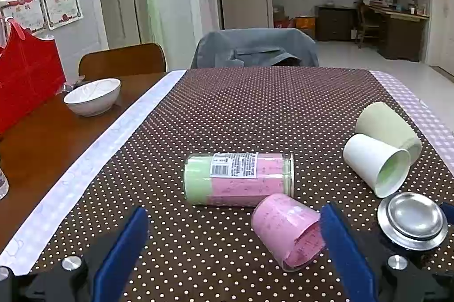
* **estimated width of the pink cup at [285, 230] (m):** 0.06
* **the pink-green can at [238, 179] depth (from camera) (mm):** 312
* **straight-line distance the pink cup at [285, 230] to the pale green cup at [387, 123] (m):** 0.25
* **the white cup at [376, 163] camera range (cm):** 31
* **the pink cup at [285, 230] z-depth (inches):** 10
